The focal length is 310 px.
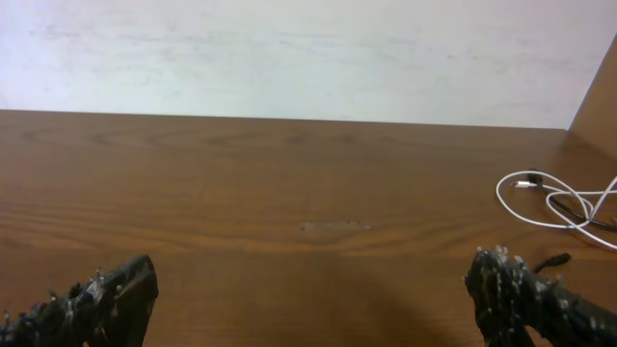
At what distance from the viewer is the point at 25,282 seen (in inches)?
11.02

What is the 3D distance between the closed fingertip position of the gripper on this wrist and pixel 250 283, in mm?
213

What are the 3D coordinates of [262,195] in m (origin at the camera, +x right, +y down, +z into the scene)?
(-0.055, 0.030, 0.406)

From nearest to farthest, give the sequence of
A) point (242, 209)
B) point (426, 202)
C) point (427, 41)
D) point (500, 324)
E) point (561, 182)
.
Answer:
point (500, 324) → point (242, 209) → point (426, 202) → point (561, 182) → point (427, 41)

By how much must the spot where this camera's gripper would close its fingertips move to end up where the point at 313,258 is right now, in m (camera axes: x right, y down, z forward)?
(0.009, 0.054, 0.224)

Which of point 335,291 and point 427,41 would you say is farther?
point 427,41

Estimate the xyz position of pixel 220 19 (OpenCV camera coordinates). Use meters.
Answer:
(-0.143, -0.255, 0.522)

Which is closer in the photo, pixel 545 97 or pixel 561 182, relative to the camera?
pixel 561 182

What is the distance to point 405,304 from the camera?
0.278 m

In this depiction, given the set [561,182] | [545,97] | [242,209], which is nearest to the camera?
[242,209]

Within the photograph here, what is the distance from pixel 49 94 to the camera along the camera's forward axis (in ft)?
1.910

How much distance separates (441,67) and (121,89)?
0.591 metres

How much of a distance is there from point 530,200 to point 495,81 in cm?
27.2

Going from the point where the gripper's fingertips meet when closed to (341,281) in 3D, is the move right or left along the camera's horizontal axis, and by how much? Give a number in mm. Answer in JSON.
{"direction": "right", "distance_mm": 35}

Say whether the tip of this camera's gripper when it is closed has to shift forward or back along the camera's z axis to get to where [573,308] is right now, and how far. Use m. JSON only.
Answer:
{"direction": "back", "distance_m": 0.030}

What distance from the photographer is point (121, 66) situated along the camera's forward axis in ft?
1.829

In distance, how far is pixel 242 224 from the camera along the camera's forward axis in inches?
14.10

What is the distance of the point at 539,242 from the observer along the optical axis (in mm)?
351

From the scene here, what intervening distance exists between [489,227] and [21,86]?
80.2 cm

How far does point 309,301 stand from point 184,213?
18.5 cm

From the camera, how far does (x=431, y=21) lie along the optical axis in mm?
529

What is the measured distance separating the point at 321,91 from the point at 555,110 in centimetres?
46.8

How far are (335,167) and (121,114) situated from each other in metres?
0.434

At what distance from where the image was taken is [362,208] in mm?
391

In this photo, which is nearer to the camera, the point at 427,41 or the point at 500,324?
the point at 500,324

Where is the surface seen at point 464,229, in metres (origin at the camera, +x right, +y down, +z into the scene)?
(0.185, 0.068, 0.364)

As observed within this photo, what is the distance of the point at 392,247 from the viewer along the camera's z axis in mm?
336
